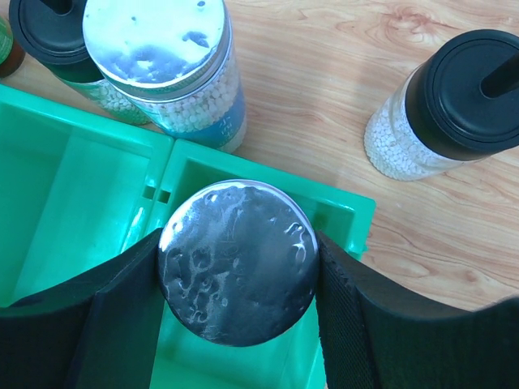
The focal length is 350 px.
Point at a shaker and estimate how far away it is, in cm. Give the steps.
Pixel: (468, 109)
Edges: (447, 42), (489, 156)
Apparent size = sqrt((489 - 447)^2 + (156 - 42)^2) = 121 px
Physical size ≈ 6.0 cm
Depth = focal length * physical size / apparent size = 350 * 6.0 / 121 = 17.4 cm
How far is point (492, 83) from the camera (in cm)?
15.7
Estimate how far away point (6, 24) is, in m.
0.278
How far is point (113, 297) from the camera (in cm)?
8.9
